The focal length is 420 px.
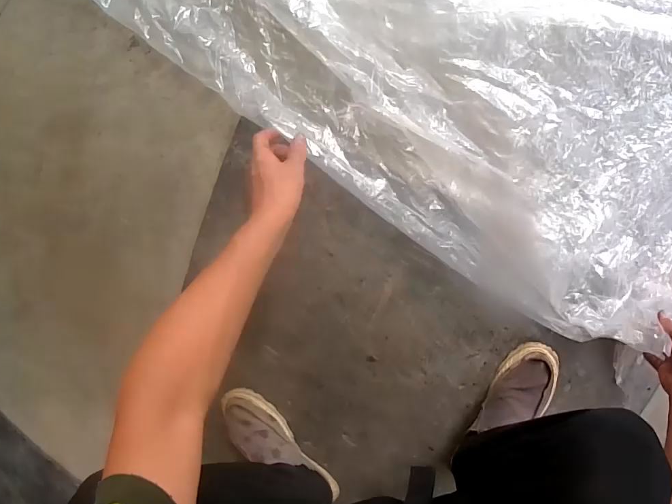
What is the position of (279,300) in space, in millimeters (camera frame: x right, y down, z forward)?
(-88, 75, 643)

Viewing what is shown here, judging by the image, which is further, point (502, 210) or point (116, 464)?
point (502, 210)

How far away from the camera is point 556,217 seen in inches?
21.36

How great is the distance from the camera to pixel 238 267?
41.0 centimetres

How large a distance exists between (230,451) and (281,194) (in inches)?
20.52

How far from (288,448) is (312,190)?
0.421m

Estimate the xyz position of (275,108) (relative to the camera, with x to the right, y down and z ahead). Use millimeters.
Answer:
(-91, -206, 577)

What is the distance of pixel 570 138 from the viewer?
0.520m

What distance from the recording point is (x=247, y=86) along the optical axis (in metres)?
0.576

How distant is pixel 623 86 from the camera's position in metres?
0.486

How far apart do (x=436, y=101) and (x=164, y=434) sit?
517 millimetres

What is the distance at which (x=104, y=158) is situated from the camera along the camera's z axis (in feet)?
2.179

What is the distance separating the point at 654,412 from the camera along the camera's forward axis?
1.852 feet

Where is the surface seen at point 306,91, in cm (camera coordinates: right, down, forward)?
(-4.7, -23.4, 57.8)

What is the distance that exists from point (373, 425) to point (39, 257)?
0.768 m

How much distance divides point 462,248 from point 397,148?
0.168 metres

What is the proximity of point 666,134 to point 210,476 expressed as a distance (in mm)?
856

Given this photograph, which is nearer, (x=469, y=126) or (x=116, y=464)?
(x=116, y=464)

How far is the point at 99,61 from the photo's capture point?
63.6 centimetres

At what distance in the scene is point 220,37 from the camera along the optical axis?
1.904 feet
